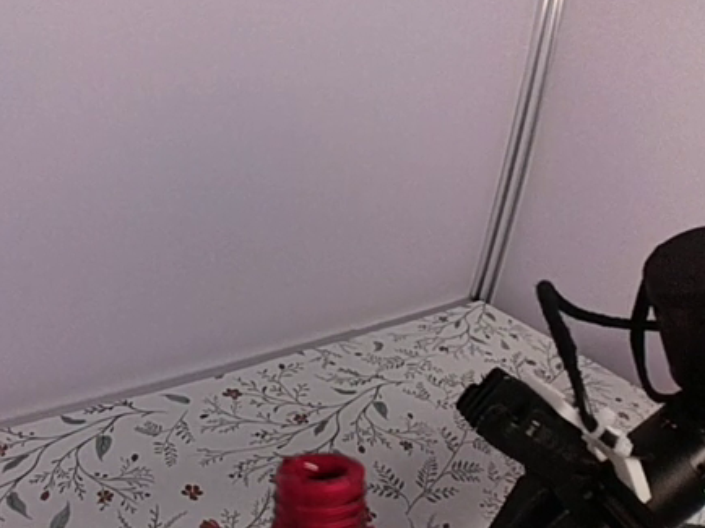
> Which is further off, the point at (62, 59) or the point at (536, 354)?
The point at (536, 354).
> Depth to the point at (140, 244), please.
49.1 cm.
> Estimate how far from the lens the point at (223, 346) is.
61.0 cm.
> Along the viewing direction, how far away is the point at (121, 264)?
48.4 cm.
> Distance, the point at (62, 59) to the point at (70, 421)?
31.5 cm.
